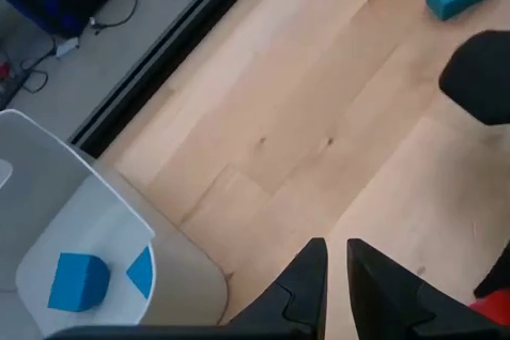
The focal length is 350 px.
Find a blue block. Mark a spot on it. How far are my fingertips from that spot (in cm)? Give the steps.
Where the fingertips would meet: pixel (332, 256), depth ≈ 11.0 cm
Blue block: pixel (81, 273), depth ≈ 23.9 cm
Forward = object depth − fingertip depth = 23.9 − 11.0 = 12.9 cm
Right of the fingertips ≈ -16.2 cm
Down from the fingertips ≈ 3.5 cm
Straight-line distance = √(forward² + right² + down²) = √(12.9² + (-16.2)² + 3.5²) = 21.0 cm
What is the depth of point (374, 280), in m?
0.074
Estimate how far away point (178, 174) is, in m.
0.272
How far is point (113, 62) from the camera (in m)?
1.743
